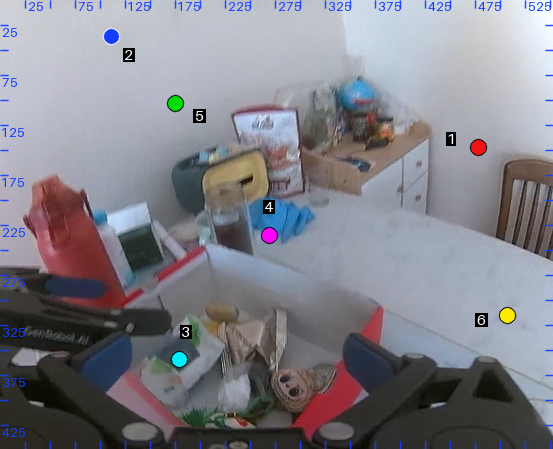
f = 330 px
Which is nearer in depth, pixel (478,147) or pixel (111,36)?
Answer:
Of pixel (478,147) and pixel (111,36), nearest the camera position is pixel (111,36).
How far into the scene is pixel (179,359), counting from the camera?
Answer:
The camera is separated from pixel (179,359) by 35.5 cm.
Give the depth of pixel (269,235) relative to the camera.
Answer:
In this image, the depth of pixel (269,235) is roughly 70.2 cm.
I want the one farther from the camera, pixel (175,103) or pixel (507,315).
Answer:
Between pixel (175,103) and pixel (507,315), the object deeper in the scene is pixel (175,103).
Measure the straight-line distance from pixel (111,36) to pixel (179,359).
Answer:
Measured in 3D, the distance from pixel (111,36) to pixel (179,359) is 70.9 cm.
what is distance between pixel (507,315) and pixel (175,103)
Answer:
The distance from pixel (507,315) to pixel (175,103) is 84.5 cm.
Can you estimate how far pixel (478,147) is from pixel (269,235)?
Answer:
The segment joining pixel (269,235) and pixel (478,147) has a length of 92.8 cm.
